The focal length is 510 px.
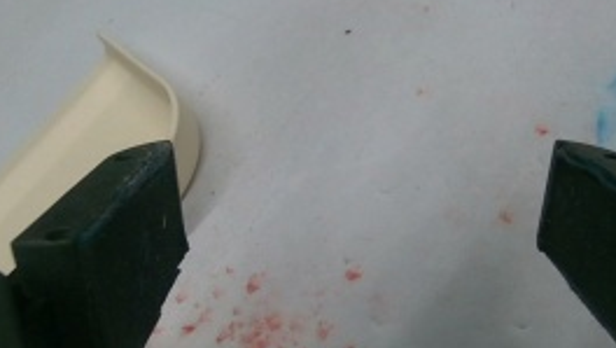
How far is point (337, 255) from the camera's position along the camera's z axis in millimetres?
150

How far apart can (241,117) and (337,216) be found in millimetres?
61

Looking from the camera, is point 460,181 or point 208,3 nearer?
point 460,181

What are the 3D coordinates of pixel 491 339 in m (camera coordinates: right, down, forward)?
(0.046, 0.041, 0.122)

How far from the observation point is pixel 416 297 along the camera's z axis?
0.134 metres

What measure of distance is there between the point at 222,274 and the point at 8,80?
0.193m

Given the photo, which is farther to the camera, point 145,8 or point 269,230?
point 145,8

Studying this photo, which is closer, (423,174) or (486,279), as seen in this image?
(486,279)

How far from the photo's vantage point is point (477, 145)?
15.0 cm

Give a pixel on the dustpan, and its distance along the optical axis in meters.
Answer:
(17, 195), 0.224 meters

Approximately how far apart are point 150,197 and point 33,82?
20.9cm

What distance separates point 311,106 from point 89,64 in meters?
0.132

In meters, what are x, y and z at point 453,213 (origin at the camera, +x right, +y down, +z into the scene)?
(0.042, 0.011, 0.142)

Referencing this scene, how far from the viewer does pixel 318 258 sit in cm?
15.2

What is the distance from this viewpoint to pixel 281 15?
21.6 centimetres

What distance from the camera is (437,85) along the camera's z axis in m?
0.167

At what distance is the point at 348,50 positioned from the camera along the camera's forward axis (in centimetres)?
19.0

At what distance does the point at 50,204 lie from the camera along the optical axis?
21.2cm
